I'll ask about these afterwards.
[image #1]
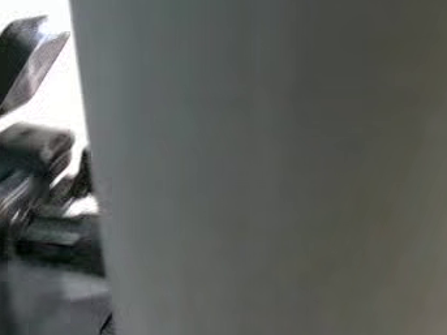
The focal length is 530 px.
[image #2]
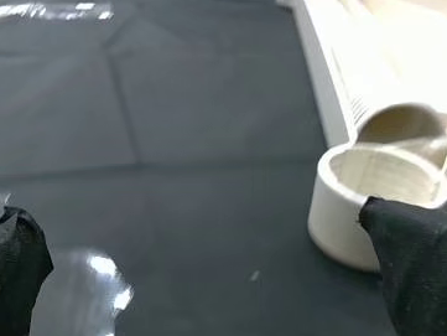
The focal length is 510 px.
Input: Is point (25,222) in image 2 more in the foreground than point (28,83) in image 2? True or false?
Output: True.
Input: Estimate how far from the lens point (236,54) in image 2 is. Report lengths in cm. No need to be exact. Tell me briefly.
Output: About 47 centimetres from the camera.
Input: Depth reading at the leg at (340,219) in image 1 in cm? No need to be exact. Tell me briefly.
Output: About 4 centimetres from the camera.
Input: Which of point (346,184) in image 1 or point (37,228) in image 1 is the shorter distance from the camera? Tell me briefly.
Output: It's point (346,184) in image 1.
